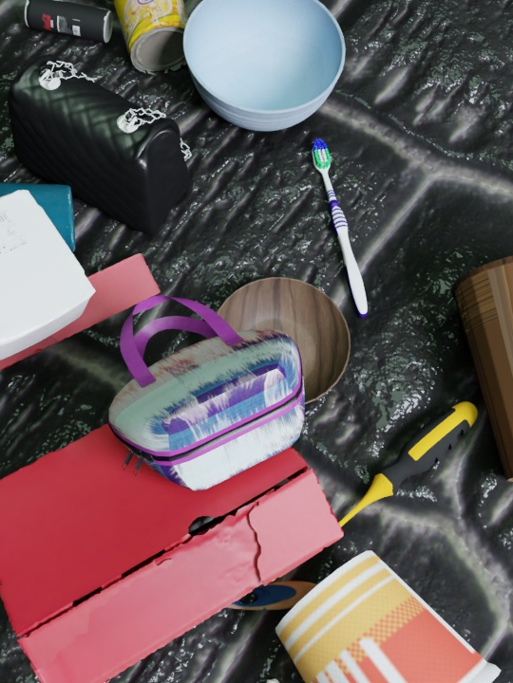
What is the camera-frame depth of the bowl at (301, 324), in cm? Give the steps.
Opposite edges: (240, 286), (336, 383)
True size across the view ≈ 11.8 cm
Apparent size = √((336 - 240)² + (383 - 286)²) = 136 px
Focal length ≈ 870 px
Depth = focal length · true size / apparent size = 870 · 11.8 / 136 = 75.5 cm
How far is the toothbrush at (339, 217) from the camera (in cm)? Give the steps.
Opposite edges: (317, 138), (362, 317)
True size across the view ≈ 17.2 cm
Apparent size = √((362 - 317)² + (317 - 138)²) = 185 px
Depth = focal length · true size / apparent size = 870 · 17.2 / 185 = 80.9 cm
